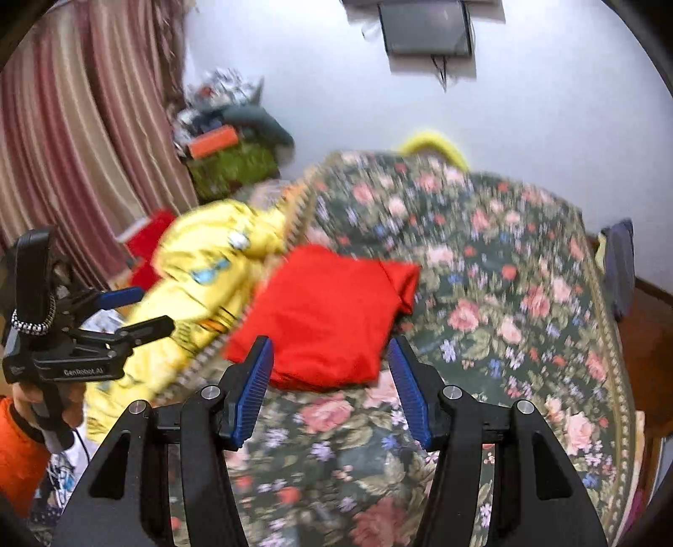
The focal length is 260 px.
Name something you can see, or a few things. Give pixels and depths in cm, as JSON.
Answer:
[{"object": "yellow garment", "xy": [202, 269], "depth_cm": 43.2}, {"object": "folded red garment", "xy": [328, 312], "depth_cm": 36.4}, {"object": "bedspread", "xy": [505, 295], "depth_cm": 33.3}]

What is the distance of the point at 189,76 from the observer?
1.332m

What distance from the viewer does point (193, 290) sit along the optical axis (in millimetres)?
419

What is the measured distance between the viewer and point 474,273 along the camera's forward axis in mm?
360

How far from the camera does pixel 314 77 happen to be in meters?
1.114

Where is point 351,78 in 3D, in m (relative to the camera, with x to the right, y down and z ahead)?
(0.114, -1.024, 1.040)

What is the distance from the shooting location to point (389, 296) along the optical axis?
0.331m

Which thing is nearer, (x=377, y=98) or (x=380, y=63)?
(x=380, y=63)

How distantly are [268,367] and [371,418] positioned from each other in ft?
0.601

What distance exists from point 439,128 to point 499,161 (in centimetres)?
33.7

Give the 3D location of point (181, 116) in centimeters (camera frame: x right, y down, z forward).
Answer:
(-105.0, -114.6, 135.8)

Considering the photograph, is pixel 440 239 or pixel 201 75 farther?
pixel 201 75

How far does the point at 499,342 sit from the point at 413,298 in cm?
15.4

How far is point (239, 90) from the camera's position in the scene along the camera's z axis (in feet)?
3.922

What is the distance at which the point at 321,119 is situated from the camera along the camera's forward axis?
1293 mm

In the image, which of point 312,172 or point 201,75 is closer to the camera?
point 312,172

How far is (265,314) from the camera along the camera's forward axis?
377 mm

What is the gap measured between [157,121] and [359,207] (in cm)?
162.9
